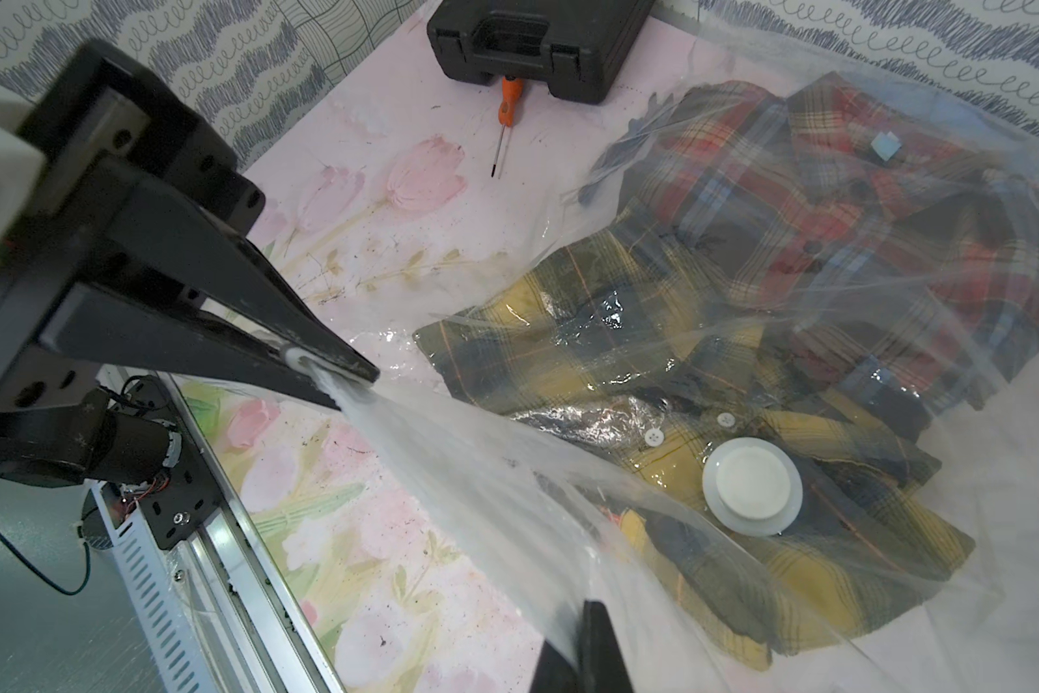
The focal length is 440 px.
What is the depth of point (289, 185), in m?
0.582
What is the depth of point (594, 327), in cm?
37.1
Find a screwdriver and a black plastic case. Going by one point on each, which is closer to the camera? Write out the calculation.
Screwdriver: pixel (511, 85), depth ≈ 52.6 cm
Black plastic case: pixel (559, 42), depth ≈ 46.3 cm
Depths: 46.3 < 52.6
Answer: black plastic case
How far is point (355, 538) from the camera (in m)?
0.407
